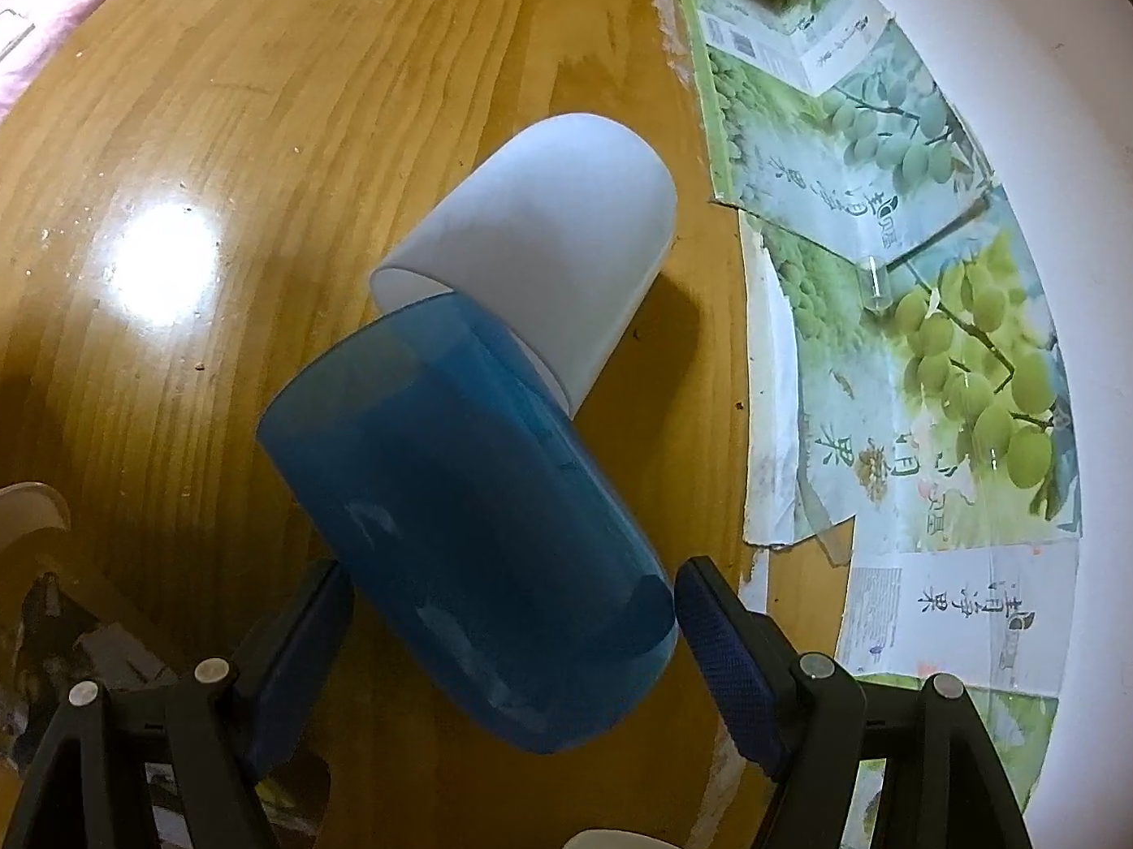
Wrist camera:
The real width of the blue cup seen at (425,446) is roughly 56 mm.
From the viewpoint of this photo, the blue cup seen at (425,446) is 94 mm away.
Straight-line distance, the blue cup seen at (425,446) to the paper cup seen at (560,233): 63 mm.
